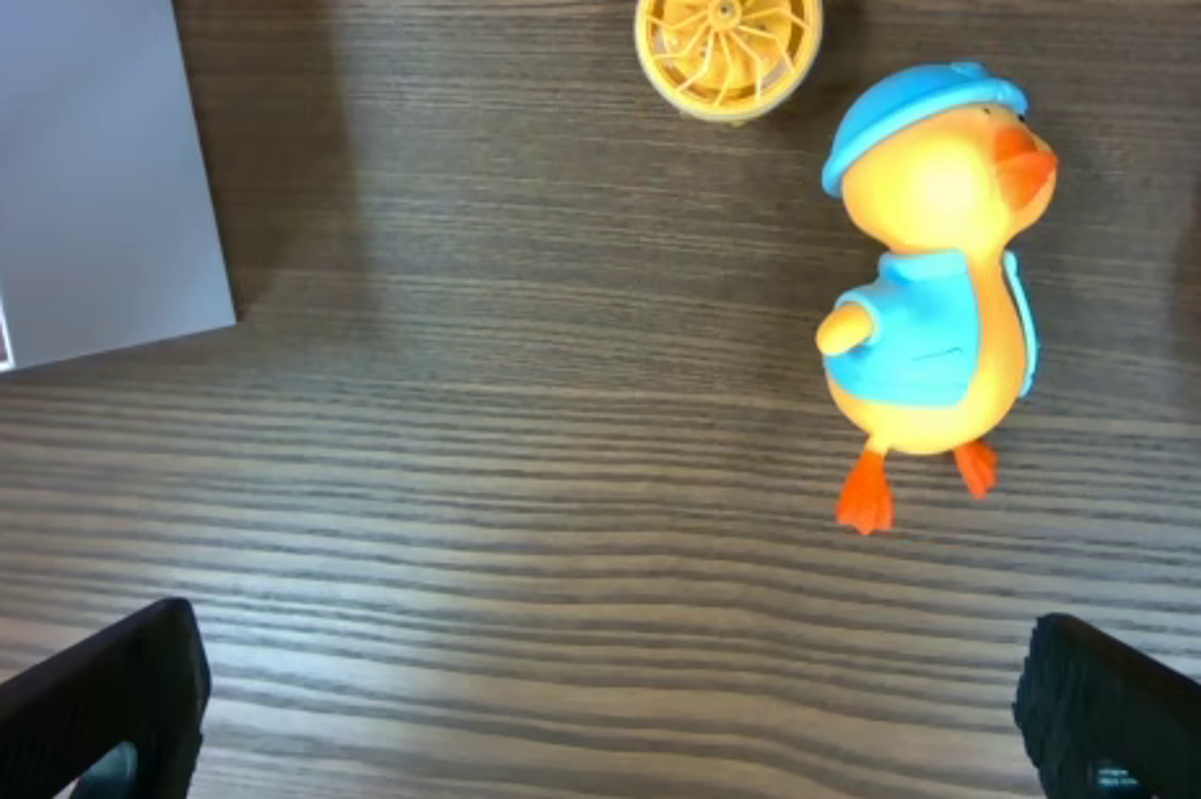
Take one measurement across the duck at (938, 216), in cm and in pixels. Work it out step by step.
Actual size ≈ 10.0 cm
Endpoints: (927, 455), (945, 66)
Size in the image = sqrt((945 - 927)^2 + (455 - 66)^2) = 389 px
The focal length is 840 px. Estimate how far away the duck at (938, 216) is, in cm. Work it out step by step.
Depth = focal length * actual size / size in the image = 840 * 10.0 / 389 = 21.6 cm
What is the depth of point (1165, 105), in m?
0.240
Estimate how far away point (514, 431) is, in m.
0.283
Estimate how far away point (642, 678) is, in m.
0.288
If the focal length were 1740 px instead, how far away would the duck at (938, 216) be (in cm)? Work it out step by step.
Depth = focal length * actual size / size in the image = 1740 * 10.0 / 389 = 44.7 cm
